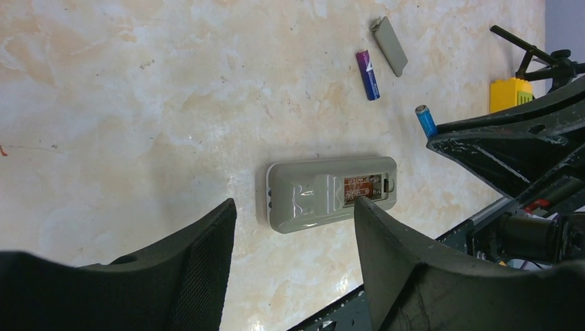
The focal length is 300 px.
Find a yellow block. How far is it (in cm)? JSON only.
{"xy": [510, 92], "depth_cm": 40.4}
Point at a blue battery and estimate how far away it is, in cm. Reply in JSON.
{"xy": [423, 113], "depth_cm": 24.6}
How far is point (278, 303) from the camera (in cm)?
22.5
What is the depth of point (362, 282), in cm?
28.0
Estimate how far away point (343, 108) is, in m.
0.255
